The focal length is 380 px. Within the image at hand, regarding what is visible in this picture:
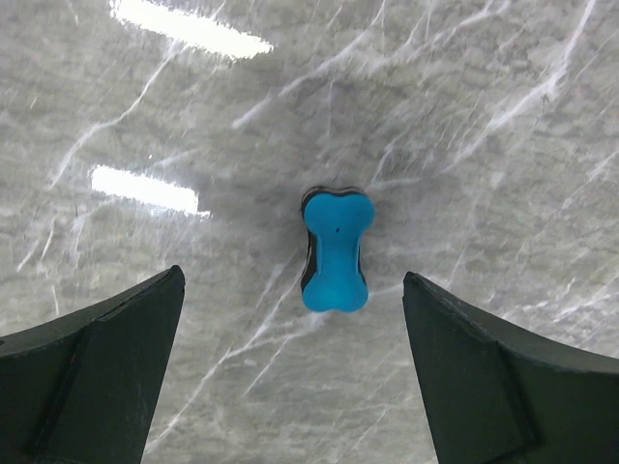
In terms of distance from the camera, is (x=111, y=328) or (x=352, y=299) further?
(x=352, y=299)

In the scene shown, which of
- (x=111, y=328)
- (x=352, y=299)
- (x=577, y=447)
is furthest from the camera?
(x=352, y=299)

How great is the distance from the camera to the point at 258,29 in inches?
7.19

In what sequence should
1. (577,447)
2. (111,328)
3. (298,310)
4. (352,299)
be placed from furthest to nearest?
(298,310) → (352,299) → (111,328) → (577,447)

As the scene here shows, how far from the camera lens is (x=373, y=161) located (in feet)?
0.70

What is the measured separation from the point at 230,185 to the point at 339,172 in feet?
0.20

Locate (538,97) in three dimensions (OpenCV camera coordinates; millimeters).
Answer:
(129, -77, 210)

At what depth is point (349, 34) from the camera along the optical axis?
0.19 m

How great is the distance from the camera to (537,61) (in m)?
0.20

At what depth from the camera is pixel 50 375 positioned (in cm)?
7.2

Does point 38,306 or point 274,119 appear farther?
point 38,306

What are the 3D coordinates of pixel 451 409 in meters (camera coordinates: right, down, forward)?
(0.040, 0.048, 0.104)

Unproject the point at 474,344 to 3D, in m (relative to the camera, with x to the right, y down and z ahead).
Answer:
(0.040, 0.026, 0.090)

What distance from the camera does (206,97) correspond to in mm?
192

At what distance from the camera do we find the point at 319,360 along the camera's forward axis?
0.864 ft

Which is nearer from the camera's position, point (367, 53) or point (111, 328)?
point (111, 328)

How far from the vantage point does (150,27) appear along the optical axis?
0.18 meters

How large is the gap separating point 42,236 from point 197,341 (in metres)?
0.11

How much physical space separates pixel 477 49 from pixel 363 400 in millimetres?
242

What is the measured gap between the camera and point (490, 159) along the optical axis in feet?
0.72

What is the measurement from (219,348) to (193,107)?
152 mm

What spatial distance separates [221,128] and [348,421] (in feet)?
0.76

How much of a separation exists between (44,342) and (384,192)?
0.18 meters
